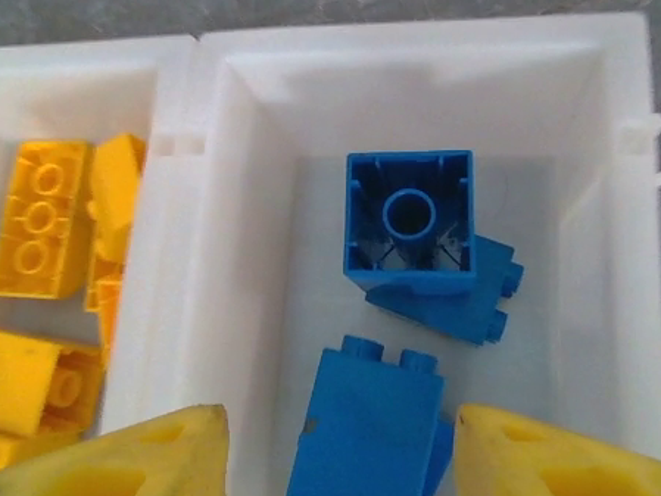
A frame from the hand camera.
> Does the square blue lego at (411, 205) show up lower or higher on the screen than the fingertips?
Higher.
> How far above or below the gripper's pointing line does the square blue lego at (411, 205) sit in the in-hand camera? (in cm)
Up by 1.1 cm.
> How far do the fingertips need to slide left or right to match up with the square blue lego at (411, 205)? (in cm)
Right by 1.8 cm.
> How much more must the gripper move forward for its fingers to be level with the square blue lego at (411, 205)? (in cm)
6.5 cm.
